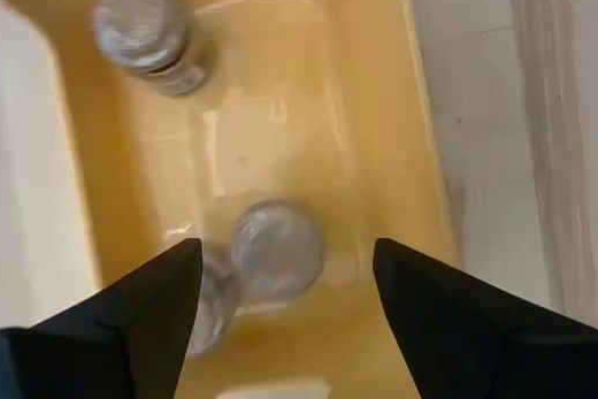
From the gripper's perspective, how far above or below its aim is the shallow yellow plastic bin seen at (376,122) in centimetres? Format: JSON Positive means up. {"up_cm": 2.9}
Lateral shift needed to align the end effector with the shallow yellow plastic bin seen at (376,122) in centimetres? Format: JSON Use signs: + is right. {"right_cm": 4.7}
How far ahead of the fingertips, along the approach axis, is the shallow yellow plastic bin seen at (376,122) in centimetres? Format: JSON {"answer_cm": 7.6}
